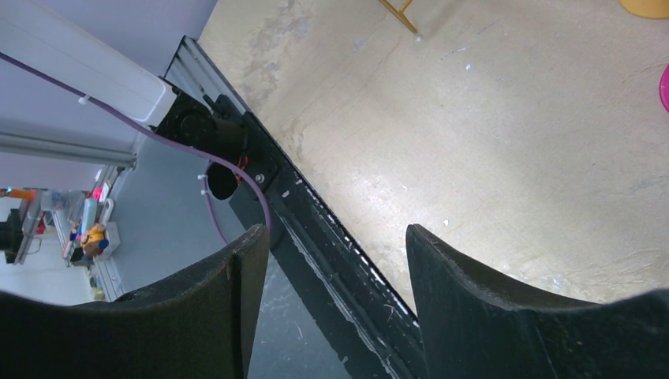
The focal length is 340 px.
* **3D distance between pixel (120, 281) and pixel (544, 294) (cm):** 88.6
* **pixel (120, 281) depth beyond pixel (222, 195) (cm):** 19.4
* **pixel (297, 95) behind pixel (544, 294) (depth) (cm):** 42.1
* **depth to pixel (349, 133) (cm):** 44.0
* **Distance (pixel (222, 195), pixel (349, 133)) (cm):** 25.4
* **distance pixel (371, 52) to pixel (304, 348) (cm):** 39.1
